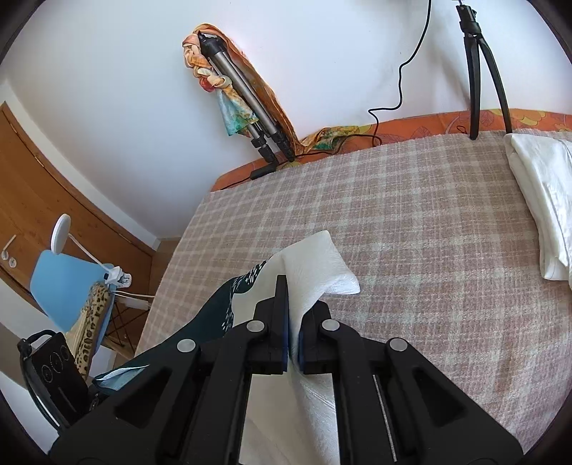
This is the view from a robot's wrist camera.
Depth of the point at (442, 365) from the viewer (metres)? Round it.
0.13 metres

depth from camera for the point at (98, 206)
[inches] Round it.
46 inches

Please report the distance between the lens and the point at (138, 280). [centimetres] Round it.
130 centimetres

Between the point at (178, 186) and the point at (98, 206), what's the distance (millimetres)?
992 millimetres

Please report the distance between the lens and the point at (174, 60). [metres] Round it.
0.34 metres

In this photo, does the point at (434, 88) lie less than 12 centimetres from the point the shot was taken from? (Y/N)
N

